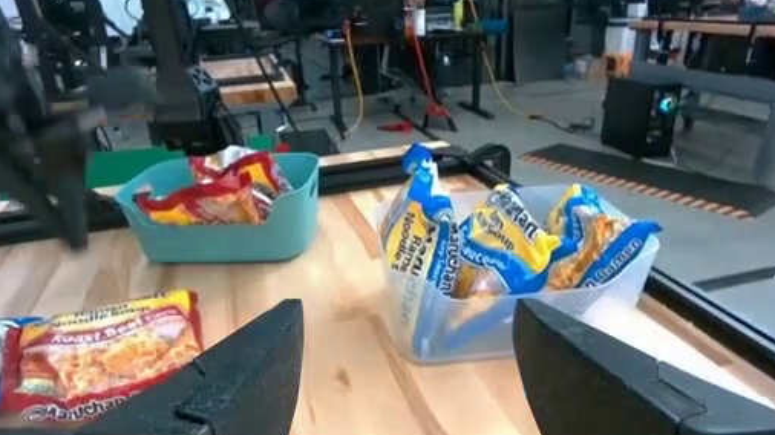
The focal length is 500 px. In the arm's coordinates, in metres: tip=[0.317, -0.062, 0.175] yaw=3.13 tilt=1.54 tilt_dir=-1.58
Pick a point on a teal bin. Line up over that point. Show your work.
Teal bin: pixel (218, 206)
Going straight down, the gripper lands: below the picture
Offset right in the picture ≈ -0.162 m
Offset up in the picture ≈ 0.352 m
Picture right, in the arm's axes = (cos(yaw), sin(yaw)) = (cos(3.13), sin(3.13)) = (-1.000, 0.012)
Picture up, in the arm's axes = (-sin(yaw), cos(yaw)) = (-0.012, -1.000)
Move = offset right × picture right + offset up × picture up = -0.162 × (-1.000, 0.012) + 0.352 × (-0.012, -1.000) = (0.158, -0.354) m
Goal = tip + move = (0.317, -0.062) + (0.158, -0.354) = (0.475, -0.416) m
Distance to move = √(0.158² + (-0.354)²) = 0.388 m
Lined up already (within 0.02 m)? 0.388 ≥ 0.02, so no
